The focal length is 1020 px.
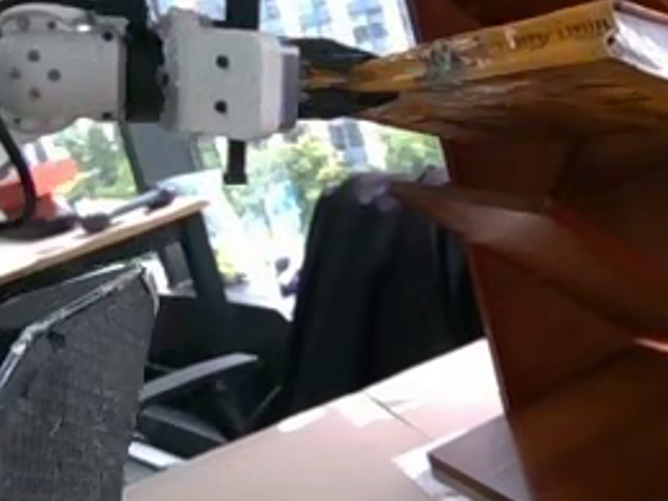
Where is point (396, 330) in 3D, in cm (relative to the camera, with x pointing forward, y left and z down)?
(93.7, -5.9, 7.2)

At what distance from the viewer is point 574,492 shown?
504 millimetres

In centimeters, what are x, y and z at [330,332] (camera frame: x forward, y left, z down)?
(98.0, 0.2, 7.7)

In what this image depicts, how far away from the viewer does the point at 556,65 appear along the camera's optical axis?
1.111 ft

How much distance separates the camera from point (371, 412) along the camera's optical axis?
28.58 inches

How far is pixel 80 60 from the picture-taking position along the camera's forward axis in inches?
17.72

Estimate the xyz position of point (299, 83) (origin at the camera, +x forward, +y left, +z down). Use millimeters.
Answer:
(456, 15, -76)

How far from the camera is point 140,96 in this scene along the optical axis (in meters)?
0.460

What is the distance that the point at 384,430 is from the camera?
0.686 meters

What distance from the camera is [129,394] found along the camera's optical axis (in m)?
0.097

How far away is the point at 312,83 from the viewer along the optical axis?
0.461m

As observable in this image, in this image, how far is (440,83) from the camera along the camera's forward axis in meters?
0.399
